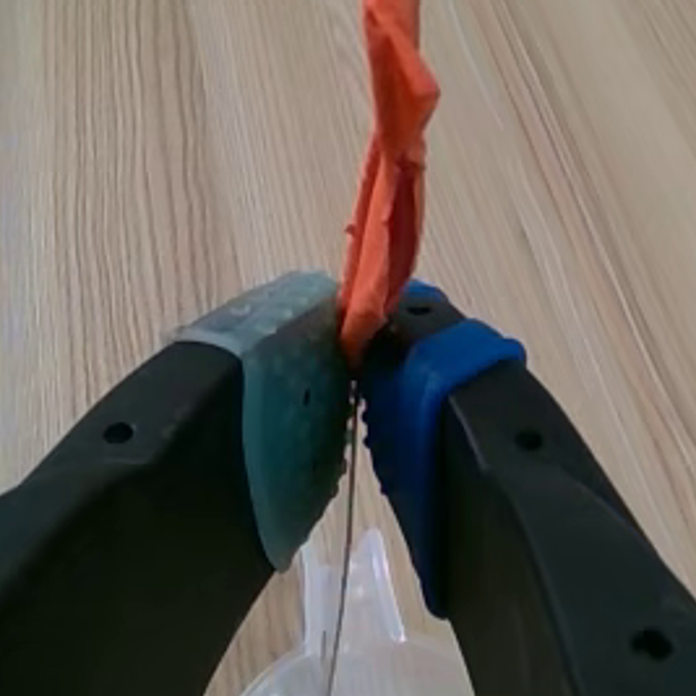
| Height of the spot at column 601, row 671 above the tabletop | 333 mm |
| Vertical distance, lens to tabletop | 399 mm |
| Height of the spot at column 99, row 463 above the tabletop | 320 mm |
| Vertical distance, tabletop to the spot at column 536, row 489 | 322 mm |
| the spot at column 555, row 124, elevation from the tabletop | 0 mm |
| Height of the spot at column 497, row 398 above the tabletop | 312 mm |
